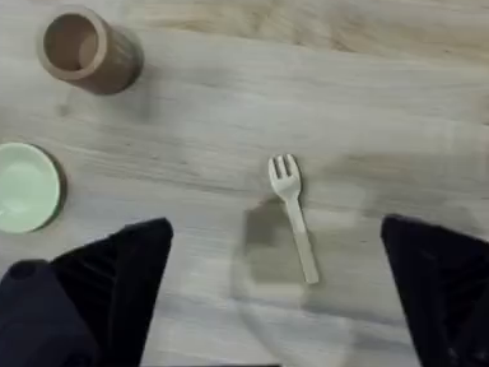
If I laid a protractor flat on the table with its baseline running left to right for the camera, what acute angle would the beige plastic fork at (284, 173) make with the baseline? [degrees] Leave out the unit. 70
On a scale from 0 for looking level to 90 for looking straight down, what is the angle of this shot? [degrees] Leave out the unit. 82
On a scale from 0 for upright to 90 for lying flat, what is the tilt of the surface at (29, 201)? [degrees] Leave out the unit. 84
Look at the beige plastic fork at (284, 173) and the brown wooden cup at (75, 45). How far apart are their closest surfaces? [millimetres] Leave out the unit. 134
